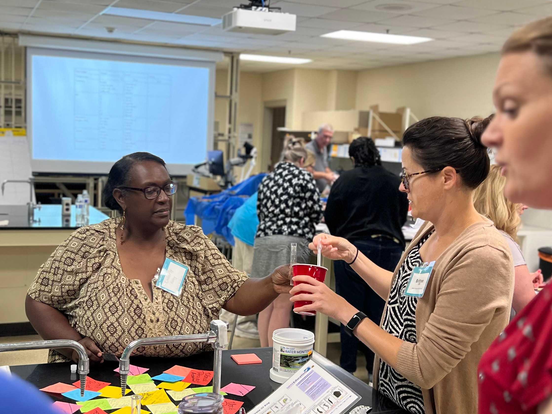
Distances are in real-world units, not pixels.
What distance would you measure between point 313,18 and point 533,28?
6.60 m

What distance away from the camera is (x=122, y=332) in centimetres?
219

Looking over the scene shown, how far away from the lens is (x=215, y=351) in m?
1.69

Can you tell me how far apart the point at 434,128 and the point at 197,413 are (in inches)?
44.0

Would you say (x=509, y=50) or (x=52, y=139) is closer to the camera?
(x=509, y=50)

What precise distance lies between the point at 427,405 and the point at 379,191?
265 cm

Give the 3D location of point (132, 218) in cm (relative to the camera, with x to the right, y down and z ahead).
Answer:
(-54, 4, 243)

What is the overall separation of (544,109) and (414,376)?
1205mm

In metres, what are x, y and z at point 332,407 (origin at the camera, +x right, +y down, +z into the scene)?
(0.13, 0.46, 1.52)

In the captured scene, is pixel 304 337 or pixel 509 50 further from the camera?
pixel 304 337

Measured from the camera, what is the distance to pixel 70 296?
2.30 m

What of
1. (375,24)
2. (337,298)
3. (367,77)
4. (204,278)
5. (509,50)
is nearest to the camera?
(509,50)

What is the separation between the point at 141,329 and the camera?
7.25 ft

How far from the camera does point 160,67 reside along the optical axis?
8.57 m

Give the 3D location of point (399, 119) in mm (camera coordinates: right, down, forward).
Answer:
(1956, -1391, 10608)

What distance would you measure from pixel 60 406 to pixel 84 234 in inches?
32.3

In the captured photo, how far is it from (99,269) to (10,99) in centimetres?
989

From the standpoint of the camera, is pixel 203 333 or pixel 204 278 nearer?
pixel 203 333

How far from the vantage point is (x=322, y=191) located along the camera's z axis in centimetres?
650

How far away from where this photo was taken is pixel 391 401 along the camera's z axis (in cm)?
188

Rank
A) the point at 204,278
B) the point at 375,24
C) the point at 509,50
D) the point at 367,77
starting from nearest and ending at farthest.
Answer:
the point at 509,50
the point at 204,278
the point at 375,24
the point at 367,77

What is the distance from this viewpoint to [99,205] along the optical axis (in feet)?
28.6

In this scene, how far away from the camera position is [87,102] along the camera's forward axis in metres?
8.18
